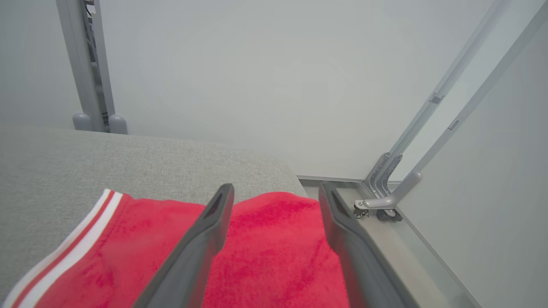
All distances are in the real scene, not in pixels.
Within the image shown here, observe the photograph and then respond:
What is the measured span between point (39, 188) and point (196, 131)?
443 millimetres

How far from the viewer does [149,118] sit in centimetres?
56.6

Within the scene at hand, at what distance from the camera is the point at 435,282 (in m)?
0.591

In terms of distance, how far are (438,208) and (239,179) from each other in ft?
2.008

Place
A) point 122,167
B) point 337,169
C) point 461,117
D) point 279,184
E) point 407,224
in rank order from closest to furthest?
point 122,167 → point 279,184 → point 461,117 → point 407,224 → point 337,169

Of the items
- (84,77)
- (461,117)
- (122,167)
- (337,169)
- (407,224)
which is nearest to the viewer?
(122,167)

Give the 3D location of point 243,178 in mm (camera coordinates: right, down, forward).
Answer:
(-42, 12, 304)

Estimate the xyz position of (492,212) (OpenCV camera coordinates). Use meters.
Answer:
(0.521, 0.101, 0.477)

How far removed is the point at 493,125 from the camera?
50.3 centimetres

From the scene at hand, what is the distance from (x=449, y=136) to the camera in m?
0.598

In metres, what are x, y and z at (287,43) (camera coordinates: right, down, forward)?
(0.038, -0.318, 0.529)

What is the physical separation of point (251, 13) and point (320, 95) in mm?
281

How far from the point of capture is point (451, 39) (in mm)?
588

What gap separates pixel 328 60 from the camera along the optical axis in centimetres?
57.2

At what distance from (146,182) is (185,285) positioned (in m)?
0.222

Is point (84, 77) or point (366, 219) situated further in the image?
point (366, 219)

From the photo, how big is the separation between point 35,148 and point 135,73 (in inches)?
12.95

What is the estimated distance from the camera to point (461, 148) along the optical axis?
56.6 centimetres

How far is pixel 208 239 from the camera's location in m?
0.078

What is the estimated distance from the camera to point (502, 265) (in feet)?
1.448

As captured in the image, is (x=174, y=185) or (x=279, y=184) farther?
(x=279, y=184)

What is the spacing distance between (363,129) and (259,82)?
39.8 cm
